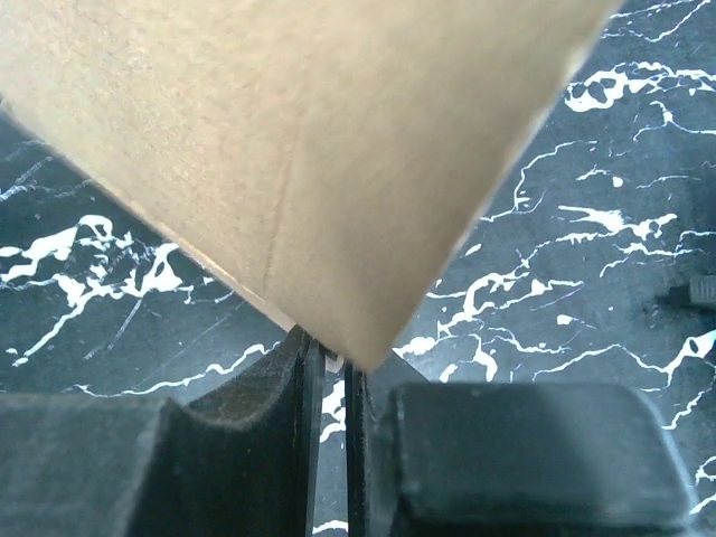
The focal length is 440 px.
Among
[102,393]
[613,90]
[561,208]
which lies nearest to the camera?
[102,393]

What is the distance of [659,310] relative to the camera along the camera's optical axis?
9.04 inches

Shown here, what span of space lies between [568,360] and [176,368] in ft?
0.665

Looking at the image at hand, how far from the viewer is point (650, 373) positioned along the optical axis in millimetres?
220

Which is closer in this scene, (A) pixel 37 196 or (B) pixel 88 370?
(B) pixel 88 370

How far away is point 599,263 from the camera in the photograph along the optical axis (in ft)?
0.782

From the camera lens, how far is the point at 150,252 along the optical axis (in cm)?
24.8

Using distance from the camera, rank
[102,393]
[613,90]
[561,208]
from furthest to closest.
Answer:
[613,90] → [561,208] → [102,393]

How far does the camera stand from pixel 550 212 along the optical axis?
248 mm

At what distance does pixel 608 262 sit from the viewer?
0.238 meters

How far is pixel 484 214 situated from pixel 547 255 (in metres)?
0.041

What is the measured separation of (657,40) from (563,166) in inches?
4.57

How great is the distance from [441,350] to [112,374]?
0.172 metres

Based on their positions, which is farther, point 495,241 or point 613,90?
point 613,90

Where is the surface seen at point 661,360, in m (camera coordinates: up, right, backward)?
(-0.045, 0.154, -0.222)

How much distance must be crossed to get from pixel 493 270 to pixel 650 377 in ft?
0.307

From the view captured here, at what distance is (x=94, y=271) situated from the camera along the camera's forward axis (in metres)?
0.246

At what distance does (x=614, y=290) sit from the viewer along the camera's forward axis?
0.234 m

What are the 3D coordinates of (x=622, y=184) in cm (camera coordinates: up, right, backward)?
(5.1, 15.2, -25.2)

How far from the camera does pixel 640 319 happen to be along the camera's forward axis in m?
0.228

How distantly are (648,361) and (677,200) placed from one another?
3.79 inches

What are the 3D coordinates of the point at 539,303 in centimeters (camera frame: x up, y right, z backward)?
(-1.6, 9.6, -23.3)
